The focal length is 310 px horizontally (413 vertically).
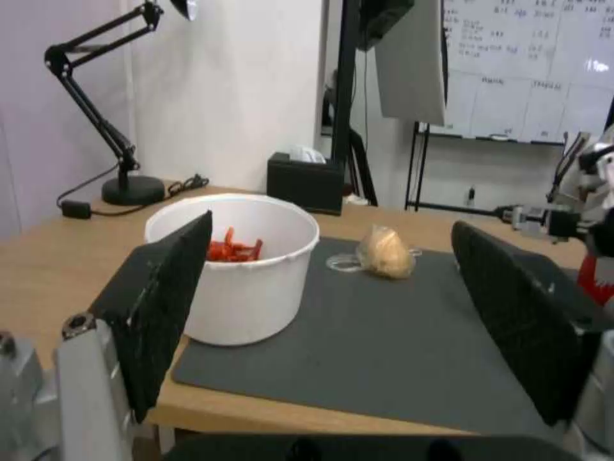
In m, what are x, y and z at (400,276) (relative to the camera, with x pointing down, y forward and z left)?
(0.060, 0.539, -0.162)

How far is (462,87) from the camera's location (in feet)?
9.025

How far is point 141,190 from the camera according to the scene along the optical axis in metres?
0.756

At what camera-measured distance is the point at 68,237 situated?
57.8 centimetres

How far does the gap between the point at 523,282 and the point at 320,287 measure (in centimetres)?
42.4

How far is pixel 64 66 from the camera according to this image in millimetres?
710

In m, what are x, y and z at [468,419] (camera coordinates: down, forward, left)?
(0.149, 0.324, -0.170)

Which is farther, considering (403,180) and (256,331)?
(403,180)

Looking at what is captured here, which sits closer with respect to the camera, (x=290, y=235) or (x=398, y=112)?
(x=290, y=235)

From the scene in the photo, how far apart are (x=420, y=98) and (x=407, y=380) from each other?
174.5 cm

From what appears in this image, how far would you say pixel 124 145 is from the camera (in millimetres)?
754

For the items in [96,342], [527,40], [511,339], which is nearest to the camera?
[96,342]

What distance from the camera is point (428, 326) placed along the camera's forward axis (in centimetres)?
44.5

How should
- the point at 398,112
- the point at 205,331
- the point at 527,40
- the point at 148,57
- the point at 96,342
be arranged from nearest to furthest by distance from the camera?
the point at 96,342
the point at 205,331
the point at 148,57
the point at 398,112
the point at 527,40

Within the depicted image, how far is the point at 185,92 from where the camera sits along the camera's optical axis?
88.1 cm

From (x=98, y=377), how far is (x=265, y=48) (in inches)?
34.37

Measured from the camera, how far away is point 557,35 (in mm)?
2569

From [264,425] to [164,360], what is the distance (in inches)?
9.71

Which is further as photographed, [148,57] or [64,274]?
[148,57]

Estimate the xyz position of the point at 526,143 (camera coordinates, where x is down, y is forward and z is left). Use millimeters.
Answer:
(-583, 2783, -1976)

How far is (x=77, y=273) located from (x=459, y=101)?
9.892 ft

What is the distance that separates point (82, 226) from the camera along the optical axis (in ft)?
2.046

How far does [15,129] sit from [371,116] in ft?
8.561
